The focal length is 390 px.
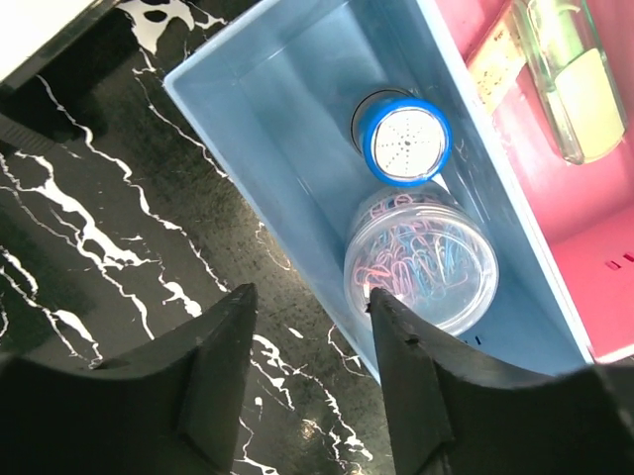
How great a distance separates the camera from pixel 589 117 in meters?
0.157

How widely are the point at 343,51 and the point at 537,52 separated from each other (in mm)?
77

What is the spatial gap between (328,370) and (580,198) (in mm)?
167

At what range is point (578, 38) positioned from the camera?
0.470 ft

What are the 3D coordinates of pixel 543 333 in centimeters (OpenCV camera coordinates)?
(9.6, 4.0, 16.3)

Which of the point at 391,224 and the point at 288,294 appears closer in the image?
the point at 391,224

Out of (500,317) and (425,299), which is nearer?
(425,299)

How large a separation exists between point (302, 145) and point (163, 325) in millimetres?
135

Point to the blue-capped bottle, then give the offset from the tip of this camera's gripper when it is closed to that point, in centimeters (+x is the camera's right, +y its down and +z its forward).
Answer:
(406, 139), offset (2.9, -5.0, -3.2)

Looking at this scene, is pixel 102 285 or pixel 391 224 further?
pixel 102 285

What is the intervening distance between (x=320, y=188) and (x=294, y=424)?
16.3 centimetres

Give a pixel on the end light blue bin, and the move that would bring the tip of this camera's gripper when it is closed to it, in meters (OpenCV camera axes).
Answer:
(249,110), offset (-0.029, -0.077, 0.021)

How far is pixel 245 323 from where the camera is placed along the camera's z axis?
4.70 inches

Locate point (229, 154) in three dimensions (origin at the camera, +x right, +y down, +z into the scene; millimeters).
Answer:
(-29, -28, 125)

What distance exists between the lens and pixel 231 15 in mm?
167

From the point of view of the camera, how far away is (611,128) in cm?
16.1

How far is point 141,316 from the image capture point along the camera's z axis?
0.227m

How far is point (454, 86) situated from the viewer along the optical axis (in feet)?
0.365

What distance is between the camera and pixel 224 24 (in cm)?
16.8
